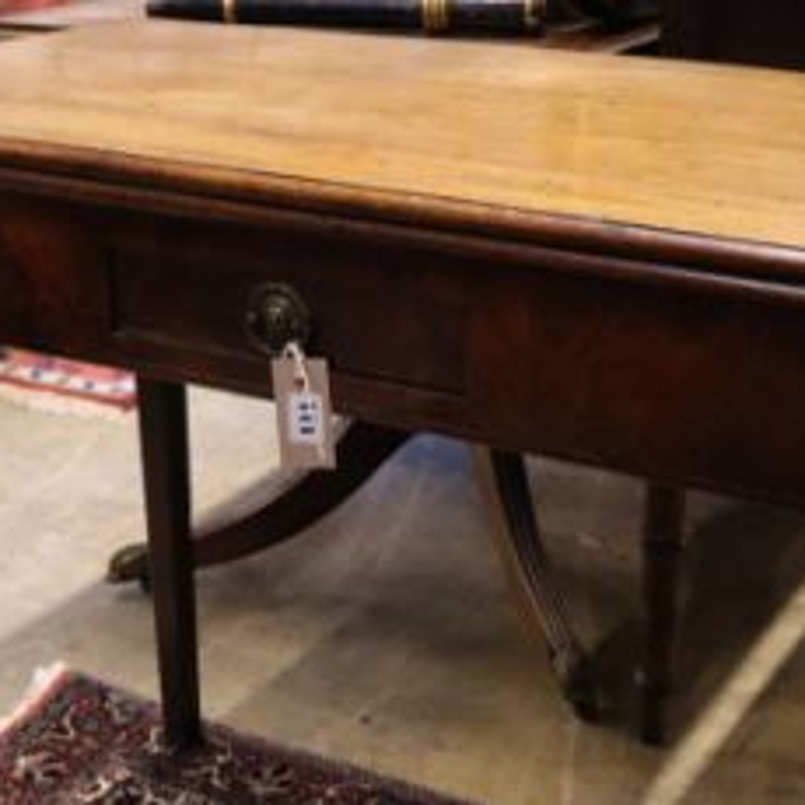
I'd like the real length of the numbered auction tag at (306, 411), please.

approx. 0.3ft

Please work out how wide the numbered auction tag at (306, 411) is.

approx. 0.1ft

What's the depth of the numbered auction tag at (306, 411) in this frame?

approx. 5.3ft

How much distance separates the camera from the table apron at (425, 334)?

approx. 5.2ft

